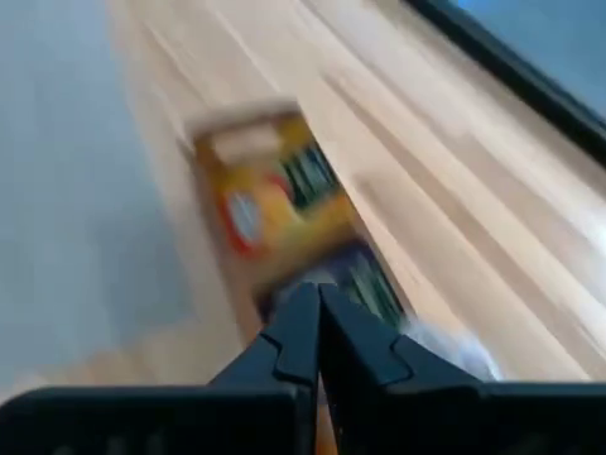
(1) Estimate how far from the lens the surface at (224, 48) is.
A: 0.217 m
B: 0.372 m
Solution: B: 0.372 m
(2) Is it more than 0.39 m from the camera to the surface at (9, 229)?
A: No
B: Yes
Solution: A: No
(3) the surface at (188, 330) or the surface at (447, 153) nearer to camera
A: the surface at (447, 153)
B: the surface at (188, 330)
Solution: B: the surface at (188, 330)
